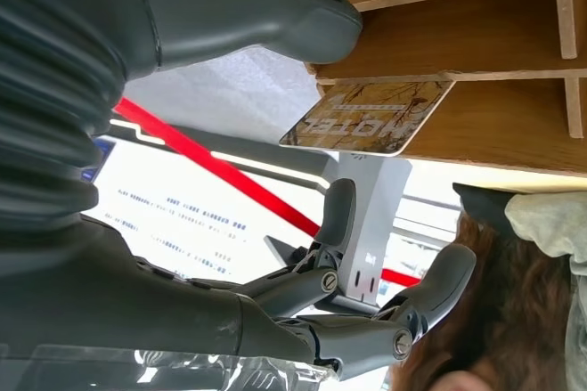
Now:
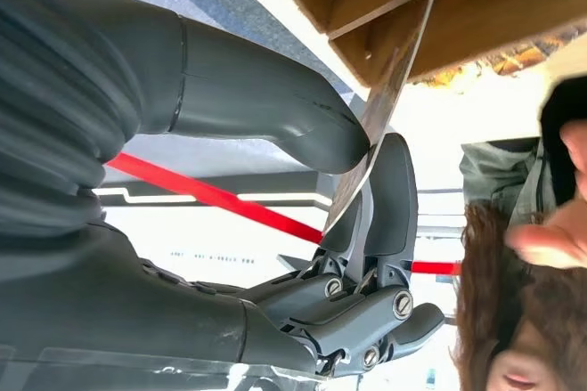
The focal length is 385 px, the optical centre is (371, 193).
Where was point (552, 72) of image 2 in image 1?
hidden
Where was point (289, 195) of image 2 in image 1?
[293, 172]
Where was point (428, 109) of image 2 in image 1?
hidden
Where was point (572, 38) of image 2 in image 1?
out of view
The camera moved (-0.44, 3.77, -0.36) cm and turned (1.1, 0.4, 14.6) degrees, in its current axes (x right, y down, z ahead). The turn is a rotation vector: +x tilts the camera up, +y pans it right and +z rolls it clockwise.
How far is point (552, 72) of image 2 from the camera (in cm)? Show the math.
Match in image 1: hidden, so can't triangulate
Estimated depth ~ 37.5 cm
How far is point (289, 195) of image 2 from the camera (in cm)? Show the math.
Match in image 1: (293, 172)
Lens distortion: small
With the camera's turn undone = (293, 172) rotated by (-1.1, -0.4, -14.6) degrees = (288, 200)
Disparity in y = 200 - 195 = 5 px, too small to triangulate
Estimated depth ~ 286.6 cm
